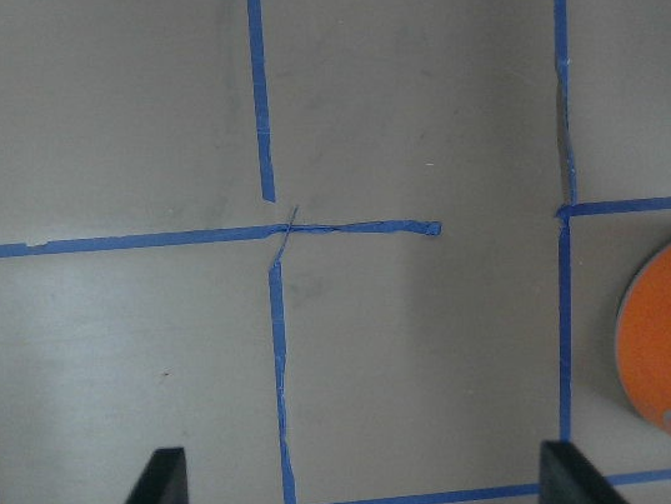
Please report the distance between the lens and pixel x=566, y=110. I need it in millimetres.
468
Please report the distance between the lens and pixel x=33, y=213. I need it in millimetres.
439
Please report the distance between the lens and pixel x=275, y=168. I need it in millimetres.
452
Please report the distance between the lens and pixel x=419, y=115. I need it in millimetres.
457
